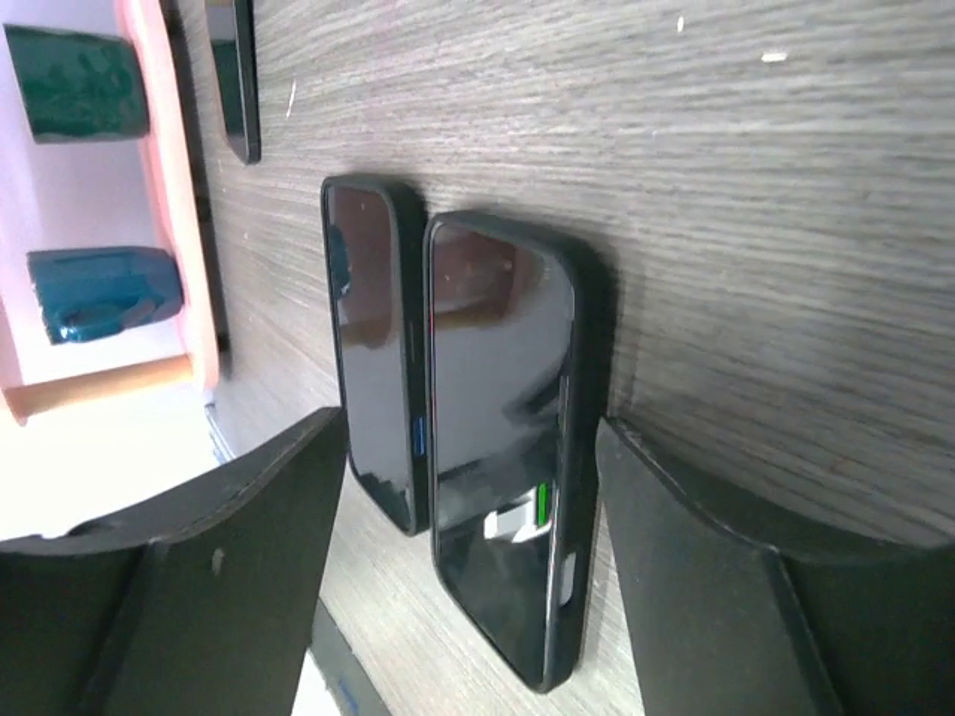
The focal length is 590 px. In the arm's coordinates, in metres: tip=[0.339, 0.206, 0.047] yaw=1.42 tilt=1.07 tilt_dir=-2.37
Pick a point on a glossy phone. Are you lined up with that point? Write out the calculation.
Glossy phone: at (500, 448)
Going straight down, the gripper lands at: (537, 408)
Offset right in the picture ≈ -0.017 m
Offset up in the picture ≈ -0.020 m
Picture right, in the arm's axes = (cos(yaw), sin(yaw)) = (cos(1.42), sin(1.42)) = (0.150, 0.989)
Picture up, in the arm's axes = (-sin(yaw), cos(yaw)) = (-0.989, 0.150)
Move = offset right × picture right + offset up × picture up = -0.017 × (0.150, 0.989) + (-0.020) × (-0.989, 0.150) = (0.017, -0.020) m
Target = tip + move = (0.339, 0.206) + (0.017, -0.020) = (0.356, 0.186) m
Length of the move = √(0.017² + (-0.020)²) = 0.026 m
Lined up (within 0.02 m)? 0.026 ≥ 0.02, so no
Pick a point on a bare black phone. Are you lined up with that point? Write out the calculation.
Bare black phone: at (373, 358)
Going straight down, the gripper lands at: (537, 408)
Offset right in the picture ≈ -0.104 m
Offset up in the picture ≈ -0.014 m (measured in the arm's xy plane; from this camera angle, the point appears above the landing spot)
Picture right, in the arm's axes = (cos(yaw), sin(yaw)) = (cos(1.42), sin(1.42)) = (0.150, 0.989)
Picture up, in the arm's axes = (-sin(yaw), cos(yaw)) = (-0.989, 0.150)
Move = offset right × picture right + offset up × picture up = -0.104 × (0.150, 0.989) + (-0.014) × (-0.989, 0.150) = (-0.002, -0.105) m
Target = tip + move = (0.339, 0.206) + (-0.002, -0.105) = (0.337, 0.101) m
Length of the move = √((-0.002)² + (-0.105)²) = 0.105 m
Lined up (within 0.02 m)? 0.105 ≥ 0.02, so no
